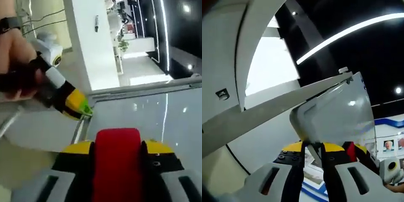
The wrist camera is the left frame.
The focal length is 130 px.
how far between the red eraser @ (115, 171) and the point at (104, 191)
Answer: My estimate is 0.8 in.
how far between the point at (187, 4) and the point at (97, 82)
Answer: My estimate is 132.6 in.
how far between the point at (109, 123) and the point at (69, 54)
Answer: My estimate is 8.3 in.
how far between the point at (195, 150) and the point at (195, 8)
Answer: My estimate is 128.2 in.
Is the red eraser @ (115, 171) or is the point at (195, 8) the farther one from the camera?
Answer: The point at (195, 8) is further.
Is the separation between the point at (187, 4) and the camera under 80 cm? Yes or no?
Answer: no
